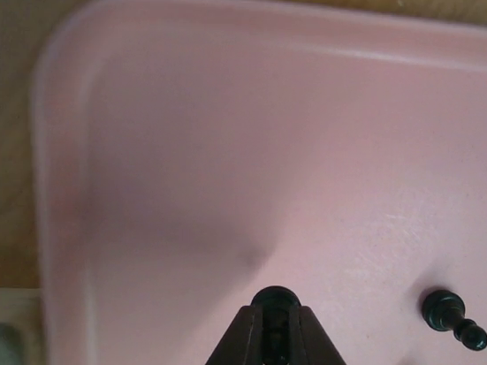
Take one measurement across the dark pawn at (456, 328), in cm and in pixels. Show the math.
True size: about 2.3 cm
Opposite edges: (431, 294), (473, 350)
Size in pixels = sqrt((473 - 431)^2 + (350 - 294)^2) = 70 px
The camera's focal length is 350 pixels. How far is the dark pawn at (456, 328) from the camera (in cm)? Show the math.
Distance from the camera = focal length * true size / size in pixels = 350 * 2.3 / 70 = 11.5 cm
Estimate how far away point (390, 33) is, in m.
0.105
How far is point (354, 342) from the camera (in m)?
0.133
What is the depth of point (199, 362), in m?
0.129
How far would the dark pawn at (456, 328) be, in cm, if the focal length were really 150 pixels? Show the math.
Distance from the camera = focal length * true size / size in pixels = 150 * 2.3 / 70 = 4.9 cm
